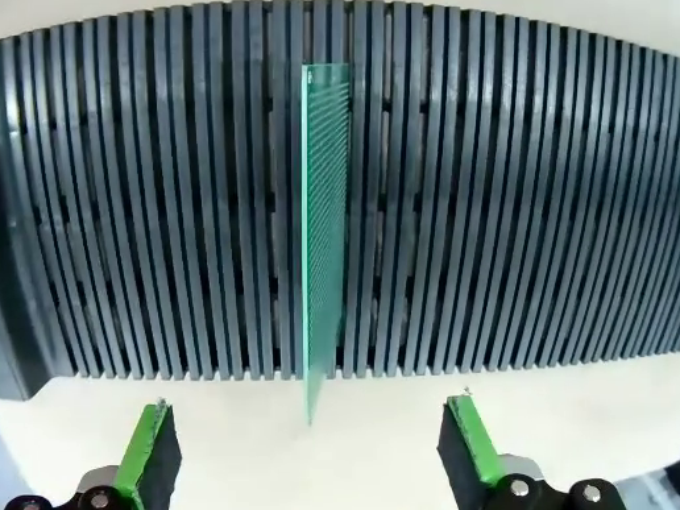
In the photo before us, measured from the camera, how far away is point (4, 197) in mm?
179

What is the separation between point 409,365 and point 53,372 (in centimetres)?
19.3

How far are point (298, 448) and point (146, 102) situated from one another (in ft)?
0.72

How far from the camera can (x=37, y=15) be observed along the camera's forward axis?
172 mm

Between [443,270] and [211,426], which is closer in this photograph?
[443,270]

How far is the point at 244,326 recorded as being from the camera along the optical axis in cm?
22.8

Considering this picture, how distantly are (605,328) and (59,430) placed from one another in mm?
349

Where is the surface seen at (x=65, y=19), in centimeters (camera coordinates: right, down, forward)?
(-12.4, -11.1, 17.5)

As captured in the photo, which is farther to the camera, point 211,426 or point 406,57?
point 211,426

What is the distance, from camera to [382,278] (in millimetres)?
219

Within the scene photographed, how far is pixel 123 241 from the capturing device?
200mm

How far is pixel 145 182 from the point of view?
0.19 m

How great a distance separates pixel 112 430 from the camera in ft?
0.88

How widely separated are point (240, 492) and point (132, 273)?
0.603 feet

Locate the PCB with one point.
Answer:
[324,237]

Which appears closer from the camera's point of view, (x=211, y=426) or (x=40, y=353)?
(x=40, y=353)

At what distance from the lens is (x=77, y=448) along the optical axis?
0.895 ft

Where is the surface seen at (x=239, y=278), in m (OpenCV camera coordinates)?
(-0.047, 0.011, 0.218)
